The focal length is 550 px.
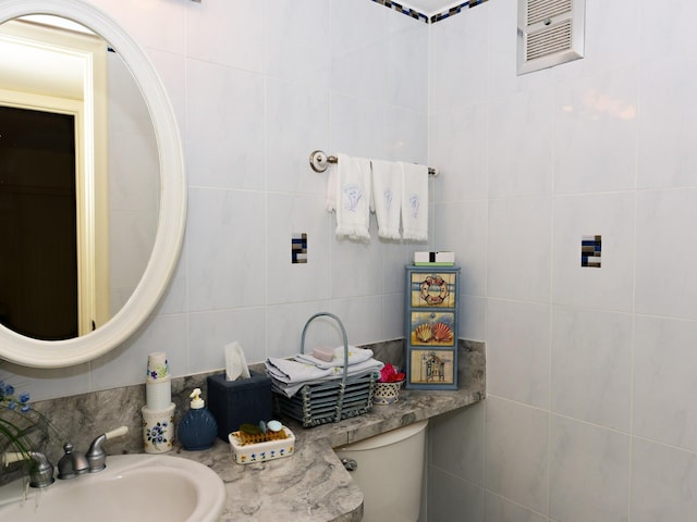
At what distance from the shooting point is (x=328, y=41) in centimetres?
180

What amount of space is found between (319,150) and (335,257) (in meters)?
0.36

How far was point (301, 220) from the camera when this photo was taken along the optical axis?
173 cm

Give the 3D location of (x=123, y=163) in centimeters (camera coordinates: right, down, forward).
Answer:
(-55, -24, 134)

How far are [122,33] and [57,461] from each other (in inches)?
40.6

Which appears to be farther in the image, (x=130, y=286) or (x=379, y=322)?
(x=379, y=322)

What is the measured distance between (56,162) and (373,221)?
3.42 ft

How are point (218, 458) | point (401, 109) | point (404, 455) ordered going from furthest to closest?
point (401, 109)
point (404, 455)
point (218, 458)

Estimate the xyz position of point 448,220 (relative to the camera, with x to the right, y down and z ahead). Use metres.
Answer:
(0.37, -0.15, 2.06)

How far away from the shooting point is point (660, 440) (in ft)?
4.93

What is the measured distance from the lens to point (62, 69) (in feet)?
4.09

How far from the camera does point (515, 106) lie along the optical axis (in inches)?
71.9

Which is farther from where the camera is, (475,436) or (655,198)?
(475,436)

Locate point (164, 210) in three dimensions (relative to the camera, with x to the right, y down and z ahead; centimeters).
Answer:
(-46, -13, 138)

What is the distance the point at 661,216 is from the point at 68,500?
160 cm

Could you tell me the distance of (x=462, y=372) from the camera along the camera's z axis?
2.01 meters

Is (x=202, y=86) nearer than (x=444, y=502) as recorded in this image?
Yes

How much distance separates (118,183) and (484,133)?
1.23 m

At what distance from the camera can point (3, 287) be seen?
1.17m

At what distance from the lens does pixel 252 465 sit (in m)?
1.28

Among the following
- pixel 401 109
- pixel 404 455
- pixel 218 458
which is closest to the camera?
pixel 218 458

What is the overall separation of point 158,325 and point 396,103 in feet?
3.79

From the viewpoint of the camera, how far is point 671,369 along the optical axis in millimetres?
1472
